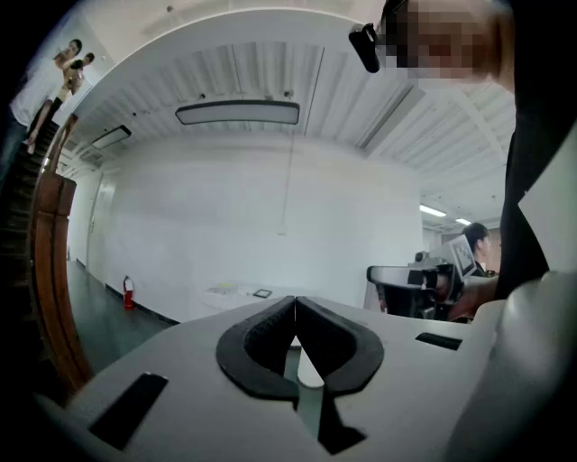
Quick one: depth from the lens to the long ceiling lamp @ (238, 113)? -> 0.90 m.
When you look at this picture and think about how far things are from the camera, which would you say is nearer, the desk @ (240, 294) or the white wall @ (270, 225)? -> The desk.
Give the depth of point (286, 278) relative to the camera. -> 1.32 m.
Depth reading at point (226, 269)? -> 1.29 m.
